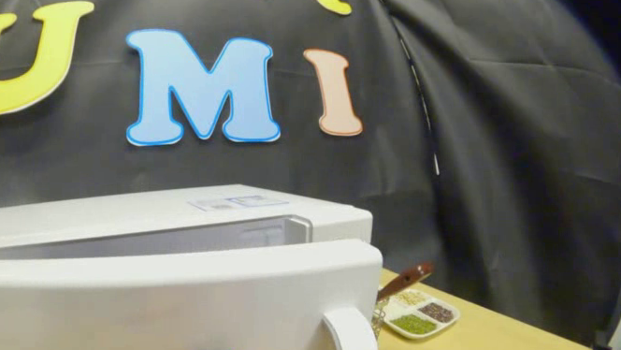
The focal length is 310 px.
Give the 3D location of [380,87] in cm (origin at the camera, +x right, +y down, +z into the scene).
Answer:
(27.3, -36.3, 104.5)

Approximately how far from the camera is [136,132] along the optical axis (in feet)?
1.733

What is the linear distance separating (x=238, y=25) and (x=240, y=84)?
22.2 centimetres

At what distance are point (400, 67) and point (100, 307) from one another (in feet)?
4.310

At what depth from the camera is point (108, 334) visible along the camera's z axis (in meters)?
0.090

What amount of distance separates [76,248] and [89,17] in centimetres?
67.5

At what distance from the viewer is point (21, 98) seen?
36.3 cm

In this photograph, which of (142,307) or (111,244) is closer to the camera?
(142,307)

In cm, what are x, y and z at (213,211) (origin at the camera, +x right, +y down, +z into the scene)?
(-7.9, 3.4, 23.5)

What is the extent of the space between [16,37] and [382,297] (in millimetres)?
899

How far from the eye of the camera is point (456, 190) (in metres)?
1.034

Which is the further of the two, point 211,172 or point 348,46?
point 348,46

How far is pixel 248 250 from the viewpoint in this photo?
5.75 inches

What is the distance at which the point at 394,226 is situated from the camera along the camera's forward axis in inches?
38.20

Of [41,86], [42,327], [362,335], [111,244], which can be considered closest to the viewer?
[42,327]

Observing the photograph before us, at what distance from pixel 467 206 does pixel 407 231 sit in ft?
0.865

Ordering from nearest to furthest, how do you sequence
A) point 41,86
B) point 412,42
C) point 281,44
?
point 41,86 < point 281,44 < point 412,42

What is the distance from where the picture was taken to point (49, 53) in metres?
0.401

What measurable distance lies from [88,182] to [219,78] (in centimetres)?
40.2

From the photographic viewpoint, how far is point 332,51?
93.2 centimetres

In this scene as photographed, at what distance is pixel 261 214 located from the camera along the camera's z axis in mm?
239

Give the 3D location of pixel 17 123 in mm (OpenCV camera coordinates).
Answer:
(-533, -153, 361)
